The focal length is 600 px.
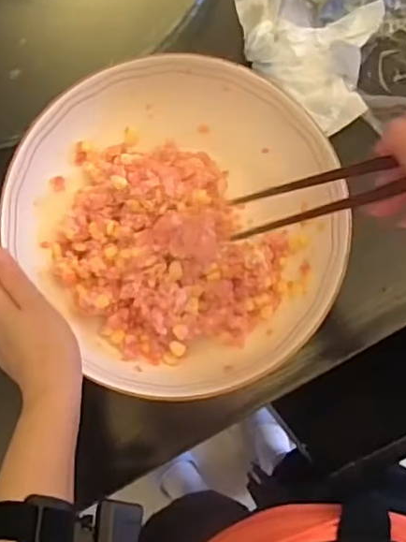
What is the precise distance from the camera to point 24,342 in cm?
39.9

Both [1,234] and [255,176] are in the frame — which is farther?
[255,176]

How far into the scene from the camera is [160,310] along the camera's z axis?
17.86 inches

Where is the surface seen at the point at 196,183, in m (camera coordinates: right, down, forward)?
(-0.006, -0.070, 0.481)

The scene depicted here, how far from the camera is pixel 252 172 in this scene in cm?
51.2

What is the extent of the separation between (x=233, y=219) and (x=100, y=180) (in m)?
0.12

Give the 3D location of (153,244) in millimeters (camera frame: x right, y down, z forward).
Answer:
(-39, -21, 464)

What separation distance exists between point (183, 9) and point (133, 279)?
252 mm

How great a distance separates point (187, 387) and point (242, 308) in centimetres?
7.5

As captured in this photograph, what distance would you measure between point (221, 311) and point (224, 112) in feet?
0.55

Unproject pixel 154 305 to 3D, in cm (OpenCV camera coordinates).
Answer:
(-3.8, 2.7, 46.3)

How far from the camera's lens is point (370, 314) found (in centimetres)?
52.6

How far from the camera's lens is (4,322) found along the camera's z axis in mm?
408

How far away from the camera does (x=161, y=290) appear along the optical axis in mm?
464

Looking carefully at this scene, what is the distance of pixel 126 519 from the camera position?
0.38 meters

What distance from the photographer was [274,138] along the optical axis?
0.49 metres

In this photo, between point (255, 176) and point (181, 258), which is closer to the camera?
point (181, 258)

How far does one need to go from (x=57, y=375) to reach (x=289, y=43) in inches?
13.84

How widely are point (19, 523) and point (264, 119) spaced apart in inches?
13.54

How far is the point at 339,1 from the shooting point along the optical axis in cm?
54.2
